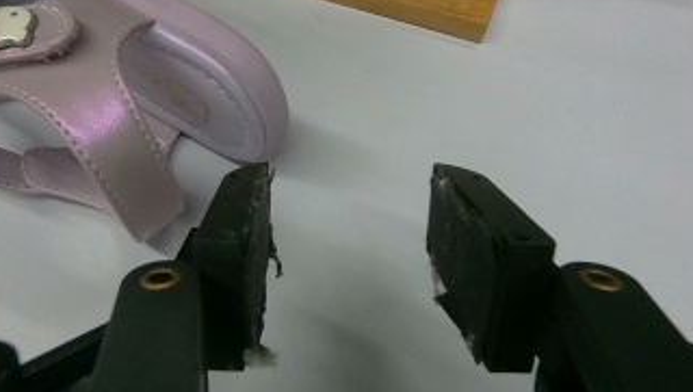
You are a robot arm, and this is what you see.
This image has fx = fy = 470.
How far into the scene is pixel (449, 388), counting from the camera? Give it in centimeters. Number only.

12.7

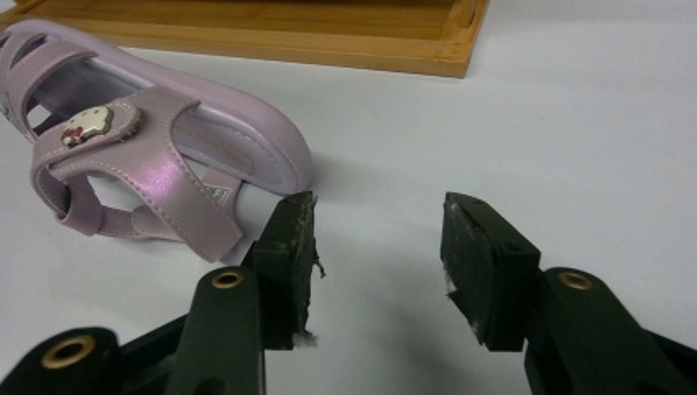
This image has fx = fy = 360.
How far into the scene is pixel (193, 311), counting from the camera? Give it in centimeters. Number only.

6.1

